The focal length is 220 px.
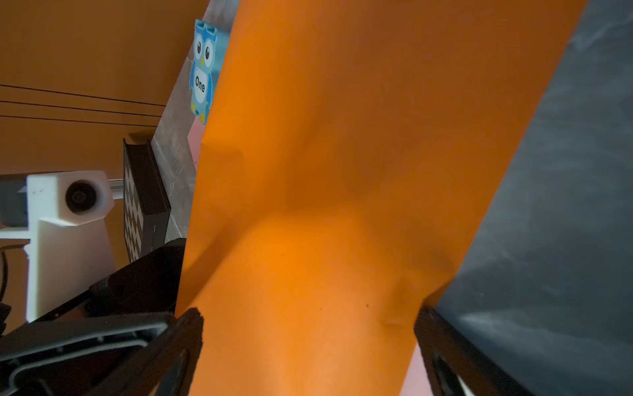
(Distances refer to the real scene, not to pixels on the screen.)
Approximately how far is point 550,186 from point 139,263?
243 mm

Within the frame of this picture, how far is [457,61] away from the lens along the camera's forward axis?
81 mm

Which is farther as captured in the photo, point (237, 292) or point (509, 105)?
point (237, 292)

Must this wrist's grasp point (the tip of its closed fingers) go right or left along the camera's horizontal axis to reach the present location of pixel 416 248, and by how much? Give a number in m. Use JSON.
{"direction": "right", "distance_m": 0.046}

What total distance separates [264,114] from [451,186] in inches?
4.25

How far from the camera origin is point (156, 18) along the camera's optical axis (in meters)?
0.226

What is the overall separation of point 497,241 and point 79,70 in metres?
0.409

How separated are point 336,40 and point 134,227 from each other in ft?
1.615

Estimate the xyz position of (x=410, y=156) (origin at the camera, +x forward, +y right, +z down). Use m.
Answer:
(0.094, 0.043, -0.015)

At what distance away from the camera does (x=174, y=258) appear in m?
0.201

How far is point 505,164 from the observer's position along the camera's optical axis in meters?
0.075

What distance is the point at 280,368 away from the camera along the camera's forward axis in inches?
5.64

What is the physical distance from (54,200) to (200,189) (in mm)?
84

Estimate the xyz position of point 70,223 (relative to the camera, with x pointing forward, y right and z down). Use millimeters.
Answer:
(143, -154, 18)

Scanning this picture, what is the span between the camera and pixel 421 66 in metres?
0.088

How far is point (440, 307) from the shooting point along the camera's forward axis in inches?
3.70

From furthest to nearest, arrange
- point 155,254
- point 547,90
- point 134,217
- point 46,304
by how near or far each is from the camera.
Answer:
1. point 134,217
2. point 155,254
3. point 46,304
4. point 547,90

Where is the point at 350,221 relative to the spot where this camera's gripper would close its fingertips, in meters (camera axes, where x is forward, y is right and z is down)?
(0.019, 0.020, -0.037)

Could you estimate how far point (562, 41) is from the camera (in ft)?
0.209

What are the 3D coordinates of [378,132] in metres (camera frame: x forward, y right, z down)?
(0.102, 0.032, -0.026)

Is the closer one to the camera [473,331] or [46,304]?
[473,331]

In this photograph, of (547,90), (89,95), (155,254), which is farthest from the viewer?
(89,95)

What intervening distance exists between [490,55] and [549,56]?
0.015 m

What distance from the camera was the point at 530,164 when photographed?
7.1 centimetres

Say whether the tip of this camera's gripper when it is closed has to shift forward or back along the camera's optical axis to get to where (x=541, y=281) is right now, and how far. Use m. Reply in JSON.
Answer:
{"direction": "back", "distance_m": 0.023}

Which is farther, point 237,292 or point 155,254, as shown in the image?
point 155,254

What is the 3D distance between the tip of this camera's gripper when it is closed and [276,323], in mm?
60
